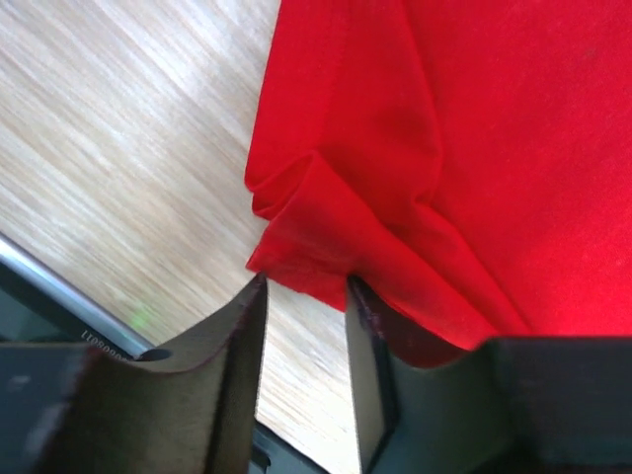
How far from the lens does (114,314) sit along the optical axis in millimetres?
172

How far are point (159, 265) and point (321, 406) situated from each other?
101 mm

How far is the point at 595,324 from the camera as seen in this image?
0.510 feet

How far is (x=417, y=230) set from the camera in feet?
0.446

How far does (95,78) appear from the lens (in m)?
0.130

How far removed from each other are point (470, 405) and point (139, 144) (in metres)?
0.135

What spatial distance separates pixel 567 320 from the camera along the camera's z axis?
155 mm

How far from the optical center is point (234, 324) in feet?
0.320

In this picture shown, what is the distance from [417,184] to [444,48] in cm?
4.2

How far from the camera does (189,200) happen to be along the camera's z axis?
0.480ft

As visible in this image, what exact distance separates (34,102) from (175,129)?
50 mm

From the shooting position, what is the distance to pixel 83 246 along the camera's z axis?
0.158 m

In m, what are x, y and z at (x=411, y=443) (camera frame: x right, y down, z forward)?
(0.016, 0.034, 0.064)

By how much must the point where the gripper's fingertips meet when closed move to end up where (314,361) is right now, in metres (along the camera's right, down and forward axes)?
(0.002, 0.037, 0.026)

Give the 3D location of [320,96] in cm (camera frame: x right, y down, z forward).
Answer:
(0.1, -4.6, 12.5)

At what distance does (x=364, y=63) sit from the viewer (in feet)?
0.392

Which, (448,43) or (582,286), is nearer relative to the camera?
(448,43)

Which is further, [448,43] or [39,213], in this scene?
[39,213]

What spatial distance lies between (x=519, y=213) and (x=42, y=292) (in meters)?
0.200

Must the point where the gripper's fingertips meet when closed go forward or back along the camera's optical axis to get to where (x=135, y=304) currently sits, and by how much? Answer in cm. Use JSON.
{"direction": "forward", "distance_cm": 1.9}

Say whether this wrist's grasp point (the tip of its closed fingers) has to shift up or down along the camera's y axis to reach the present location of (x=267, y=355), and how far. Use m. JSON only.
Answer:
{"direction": "down", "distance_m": 0.035}

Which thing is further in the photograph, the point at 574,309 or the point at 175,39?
the point at 574,309

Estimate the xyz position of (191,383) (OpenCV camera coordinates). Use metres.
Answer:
(-0.018, 0.021, 0.056)

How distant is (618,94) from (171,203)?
15.6 centimetres

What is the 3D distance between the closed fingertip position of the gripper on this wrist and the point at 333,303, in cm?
1.6
